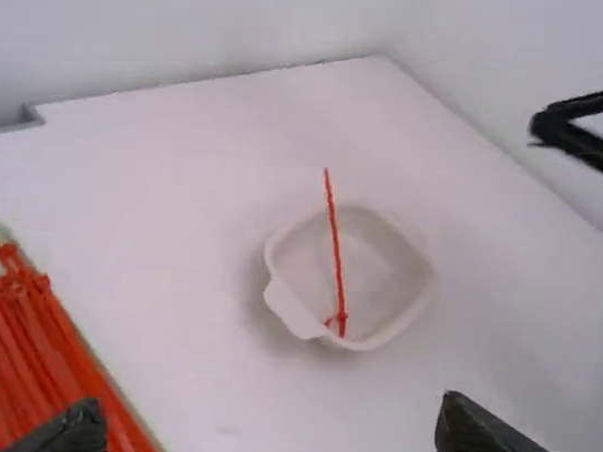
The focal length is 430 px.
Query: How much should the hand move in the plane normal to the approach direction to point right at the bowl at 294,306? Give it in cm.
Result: 2.0 centimeters right; 12.1 centimeters down
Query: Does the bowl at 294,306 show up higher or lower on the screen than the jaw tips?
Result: higher
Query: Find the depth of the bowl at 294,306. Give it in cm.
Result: 36.1 centimeters
